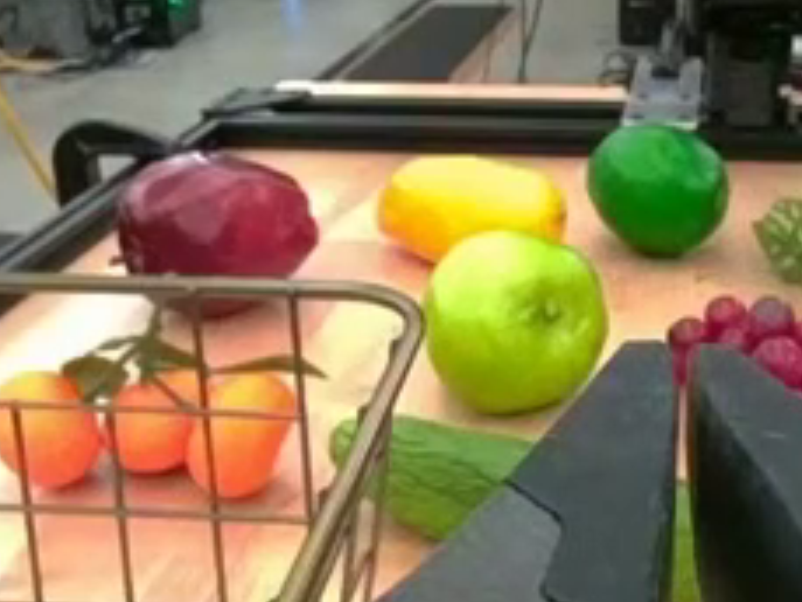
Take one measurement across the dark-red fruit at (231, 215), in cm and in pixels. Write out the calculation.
Real size ≈ 8.8 cm
Opposite edges: (117, 213), (313, 218)
Size in pixels = √((313 - 117)² + (218 - 213)²) = 196 px
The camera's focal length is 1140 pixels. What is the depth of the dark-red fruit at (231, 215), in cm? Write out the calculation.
Distance from the camera = focal length · real size / size in pixels = 1140 · 8.8 / 196 = 51.2 cm
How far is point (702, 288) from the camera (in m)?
0.562
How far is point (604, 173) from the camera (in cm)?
59.3
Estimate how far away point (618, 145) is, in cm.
59.6
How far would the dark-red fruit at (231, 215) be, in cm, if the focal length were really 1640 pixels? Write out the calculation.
Distance from the camera = focal length · real size / size in pixels = 1640 · 8.8 / 196 = 73.6 cm
